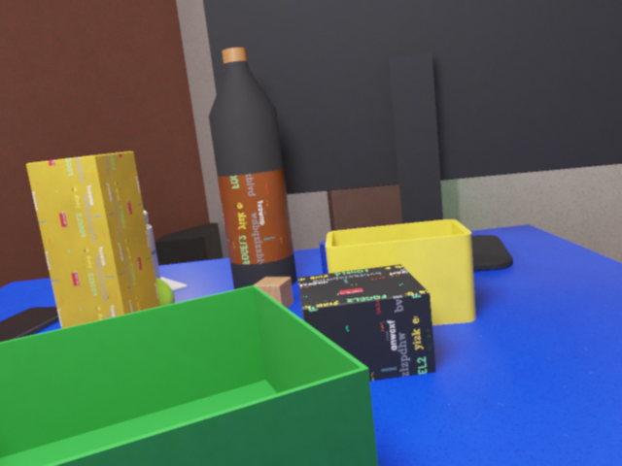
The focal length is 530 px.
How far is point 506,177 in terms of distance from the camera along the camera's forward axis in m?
2.626

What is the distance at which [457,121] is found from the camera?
0.716 m

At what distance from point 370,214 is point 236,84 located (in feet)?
6.079

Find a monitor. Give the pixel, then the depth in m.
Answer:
(441, 90), 0.712 m

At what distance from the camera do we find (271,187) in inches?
26.35

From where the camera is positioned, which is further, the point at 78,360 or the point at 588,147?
the point at 588,147

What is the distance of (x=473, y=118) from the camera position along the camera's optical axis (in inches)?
28.01

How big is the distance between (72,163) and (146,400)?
22.1cm

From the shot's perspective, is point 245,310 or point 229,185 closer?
point 245,310

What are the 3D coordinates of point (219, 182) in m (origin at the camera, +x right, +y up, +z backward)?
(-0.120, 0.066, -0.683)

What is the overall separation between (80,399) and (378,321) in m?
0.226

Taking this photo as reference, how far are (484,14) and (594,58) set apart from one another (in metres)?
0.148

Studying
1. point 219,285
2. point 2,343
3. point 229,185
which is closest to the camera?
point 2,343

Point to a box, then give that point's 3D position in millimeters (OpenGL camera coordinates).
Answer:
[373,317], at (48, -66, -407)

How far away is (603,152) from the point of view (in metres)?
0.689

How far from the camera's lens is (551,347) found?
442 mm

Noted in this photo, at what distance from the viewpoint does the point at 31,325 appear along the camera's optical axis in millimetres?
633

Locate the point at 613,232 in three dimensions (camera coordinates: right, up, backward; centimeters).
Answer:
(135.7, 0.2, -238.7)

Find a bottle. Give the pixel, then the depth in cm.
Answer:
(251, 176), 65.7 cm

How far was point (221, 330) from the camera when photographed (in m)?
0.413
